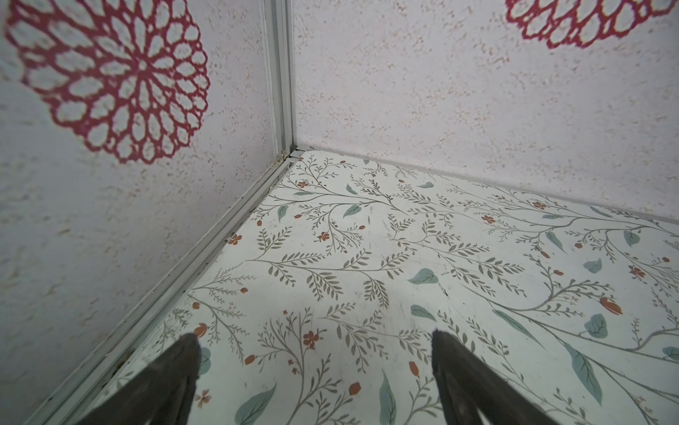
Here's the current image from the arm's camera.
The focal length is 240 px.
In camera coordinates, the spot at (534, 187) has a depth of 0.397 metres.
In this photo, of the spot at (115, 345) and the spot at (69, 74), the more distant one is the spot at (115, 345).
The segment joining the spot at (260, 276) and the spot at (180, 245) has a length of 0.138 metres.
